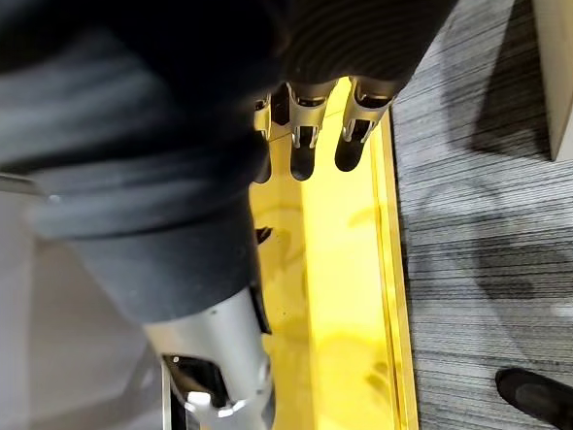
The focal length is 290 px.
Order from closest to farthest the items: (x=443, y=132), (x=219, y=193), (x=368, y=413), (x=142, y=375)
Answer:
(x=219, y=193)
(x=368, y=413)
(x=443, y=132)
(x=142, y=375)

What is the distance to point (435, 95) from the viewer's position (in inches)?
23.35

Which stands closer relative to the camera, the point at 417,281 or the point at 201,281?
the point at 201,281

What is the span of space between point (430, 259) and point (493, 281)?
0.10 meters

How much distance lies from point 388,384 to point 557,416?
251mm

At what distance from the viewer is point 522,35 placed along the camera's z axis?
50.7cm

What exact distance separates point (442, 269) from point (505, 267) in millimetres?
97

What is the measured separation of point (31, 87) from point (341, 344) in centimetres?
49.5

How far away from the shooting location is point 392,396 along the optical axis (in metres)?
0.41

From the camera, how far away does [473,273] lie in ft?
1.72

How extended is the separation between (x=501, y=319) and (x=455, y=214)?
0.637 feet

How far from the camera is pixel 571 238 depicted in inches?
17.59

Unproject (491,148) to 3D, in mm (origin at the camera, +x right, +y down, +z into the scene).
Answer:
(362, -116, 523)

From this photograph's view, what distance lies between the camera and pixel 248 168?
0.07 m

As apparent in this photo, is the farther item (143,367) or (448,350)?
(143,367)

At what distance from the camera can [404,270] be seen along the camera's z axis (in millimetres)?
599

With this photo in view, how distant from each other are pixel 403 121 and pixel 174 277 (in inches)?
26.02

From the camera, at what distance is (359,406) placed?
439mm

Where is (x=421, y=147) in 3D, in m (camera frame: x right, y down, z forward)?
(0.273, -0.138, 0.603)

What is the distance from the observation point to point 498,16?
532 millimetres

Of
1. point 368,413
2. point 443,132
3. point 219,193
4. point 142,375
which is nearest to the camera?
point 219,193

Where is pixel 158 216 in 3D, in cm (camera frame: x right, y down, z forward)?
(-2.6, 0.0, 6.1)

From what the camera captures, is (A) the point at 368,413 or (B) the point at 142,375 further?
(B) the point at 142,375
